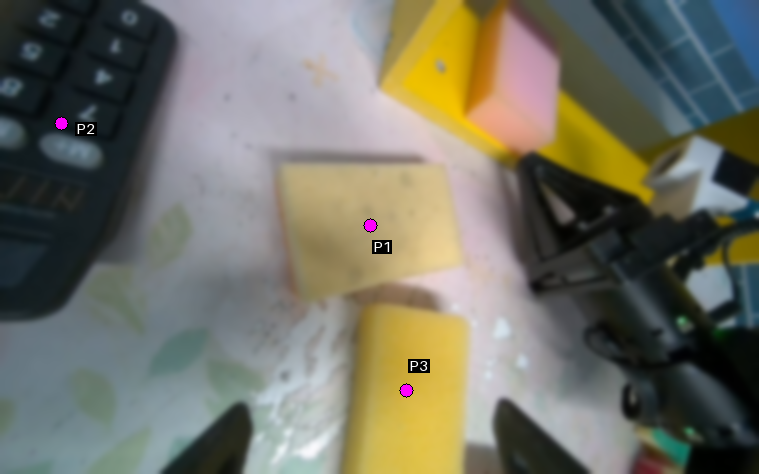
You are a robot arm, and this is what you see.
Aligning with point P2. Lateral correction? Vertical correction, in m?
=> 0.116 metres to the left, then 0.086 metres up
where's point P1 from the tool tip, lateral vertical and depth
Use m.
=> 0.002 metres to the right, then 0.033 metres up, then 0.087 metres forward
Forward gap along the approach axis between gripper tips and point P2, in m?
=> 0.054 metres
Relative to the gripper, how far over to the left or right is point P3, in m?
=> 0.022 metres to the right
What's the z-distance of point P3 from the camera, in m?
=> 0.150 metres
